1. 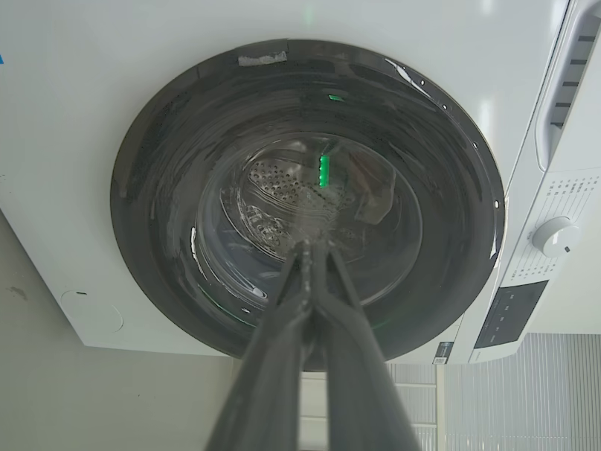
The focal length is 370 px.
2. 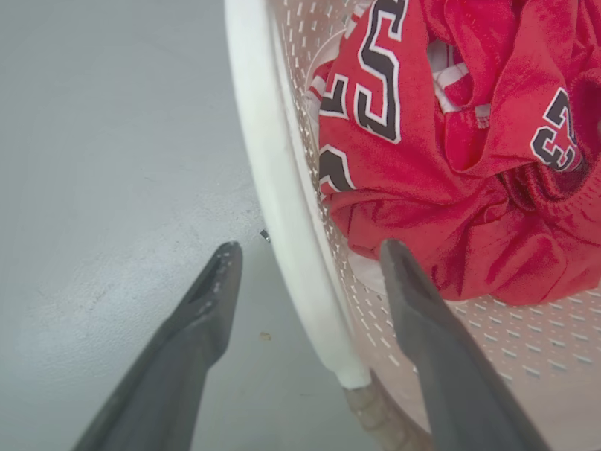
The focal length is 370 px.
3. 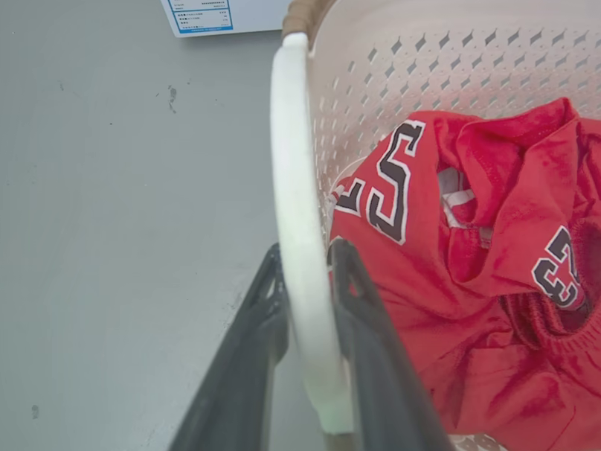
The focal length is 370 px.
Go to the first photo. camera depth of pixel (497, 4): 12.6 in
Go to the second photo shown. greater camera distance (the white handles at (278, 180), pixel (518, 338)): Pixel (518, 338)
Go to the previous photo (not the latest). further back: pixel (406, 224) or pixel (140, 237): Pixel (140, 237)
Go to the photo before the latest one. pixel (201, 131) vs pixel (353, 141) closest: Pixel (353, 141)
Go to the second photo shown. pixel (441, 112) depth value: 7.5 in
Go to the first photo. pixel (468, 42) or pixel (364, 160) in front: Pixel (468, 42)
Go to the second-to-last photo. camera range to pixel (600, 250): 8.6 in
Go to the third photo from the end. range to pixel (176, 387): 44.9 in
